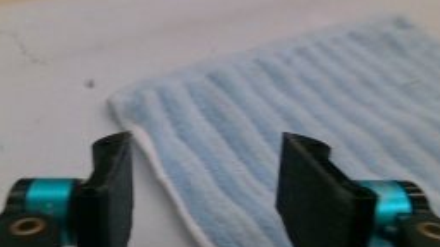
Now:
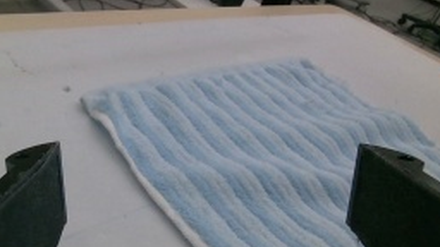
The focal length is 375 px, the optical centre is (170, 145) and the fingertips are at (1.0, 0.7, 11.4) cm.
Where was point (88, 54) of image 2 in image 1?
[117, 28]
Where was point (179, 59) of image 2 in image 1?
[234, 28]
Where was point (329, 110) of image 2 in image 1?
out of view
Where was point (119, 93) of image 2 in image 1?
[159, 89]
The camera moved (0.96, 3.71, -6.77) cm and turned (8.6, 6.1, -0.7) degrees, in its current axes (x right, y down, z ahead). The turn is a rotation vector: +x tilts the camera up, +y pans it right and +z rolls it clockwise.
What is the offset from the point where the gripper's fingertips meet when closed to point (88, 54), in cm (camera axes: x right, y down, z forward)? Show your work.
In image 1: (117, 28)
Lens distortion: small
Without the rotation = (117, 28) rotated by (-8.6, -6.1, 0.7) degrees = (79, 85)
Shift in y = 85 − 54 = 31 px
Pixels from centre = 85 − 145 = -60 px
Depth = (focal length × move down − pixels from centre × move ahead) ÷ shift = (375 × 3.71 − (-60) × (-6.77)) ÷ 31 = (1391.25 − 406.2) ÷ 31 = 985.05 ÷ 31 = 31.8 cm
Right of the camera = (x − centre x) × depth ÷ focal length = (88 − 170) × 31.8 ÷ 375 = -7.0 cm
Down from the camera = (y − centre y) × depth ÷ focal length = (54 − 145) × 31.8 ÷ 375 = -7.7 cm
Offset = (right, down, depth) − fingertips = (-7.0, -7.7, 31.8) − (1.0, 0.7, 11.4) = (-8.0, -8.4, 20.4) cm
Would closing now pinch that exact spot? no
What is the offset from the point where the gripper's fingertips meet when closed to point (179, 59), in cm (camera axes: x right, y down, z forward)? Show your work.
In image 1: (234, 28)
Lens distortion: small
Without the rotation = (234, 28) rotated by (-8.6, -6.1, 0.7) degrees = (193, 89)
Shift in y = 89 − 59 = 30 px
Pixels from centre = 89 − 145 = -56 px
Depth = (focal length × move down − pixels from centre × move ahead) ÷ shift = (375 × 3.71 − (-56) × (-6.77)) ÷ 30 = (1391.25 − 379.12) ÷ 30 = 1012.13 ÷ 30 = 33.7 cm
Right of the camera = (x − centre x) × depth ÷ focal length = (179 − 170) × 33.7 ÷ 375 = 0.8 cm
Down from the camera = (y − centre y) × depth ÷ focal length = (59 − 145) × 33.7 ÷ 375 = -7.7 cm
Offset = (right, down, depth) − fingertips = (0.8, -7.7, 33.7) − (1.0, 0.7, 11.4) = (-0.2, -8.4, 22.3) cm
Would closing now pinch that exact spot? no
